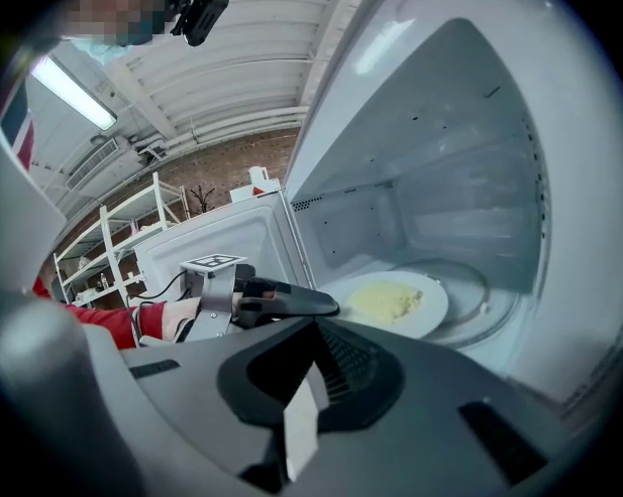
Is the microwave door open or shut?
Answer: Open
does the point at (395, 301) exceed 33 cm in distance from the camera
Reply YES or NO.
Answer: NO.
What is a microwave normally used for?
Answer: Heating food
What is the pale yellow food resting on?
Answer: A white plate
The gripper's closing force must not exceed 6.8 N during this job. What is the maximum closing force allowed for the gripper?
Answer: 6.8 N
